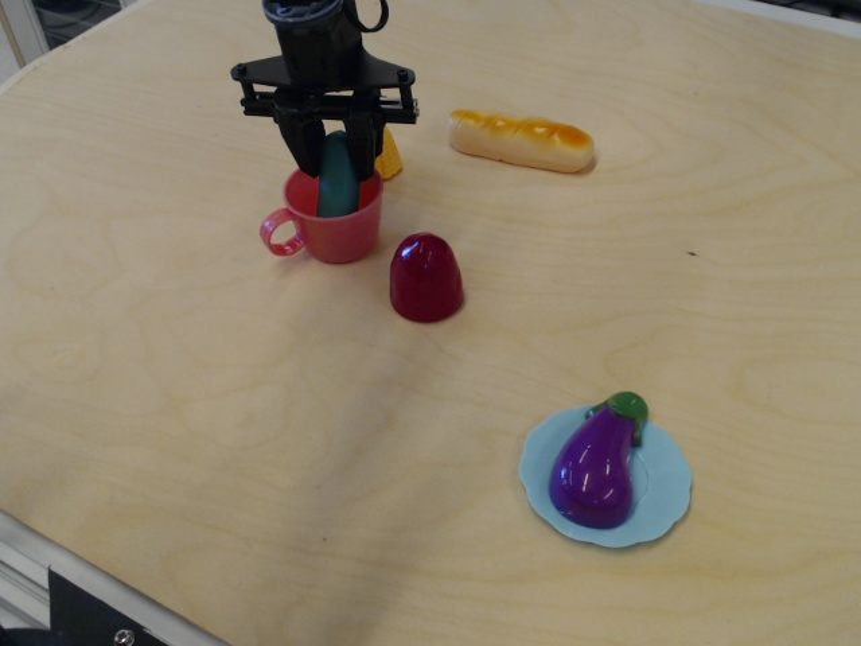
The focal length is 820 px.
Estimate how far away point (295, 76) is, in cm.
43.1
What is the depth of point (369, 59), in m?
0.44
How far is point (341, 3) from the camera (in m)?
0.40
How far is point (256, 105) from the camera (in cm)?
46.3
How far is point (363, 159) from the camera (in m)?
0.47
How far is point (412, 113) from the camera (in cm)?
44.5
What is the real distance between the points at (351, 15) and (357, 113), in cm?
5.1
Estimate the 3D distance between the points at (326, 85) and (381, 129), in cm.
5.5
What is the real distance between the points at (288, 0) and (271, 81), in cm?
5.7
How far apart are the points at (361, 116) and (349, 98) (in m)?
0.02
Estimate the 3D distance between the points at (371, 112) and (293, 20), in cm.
6.7
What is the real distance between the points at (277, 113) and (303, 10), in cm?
7.0
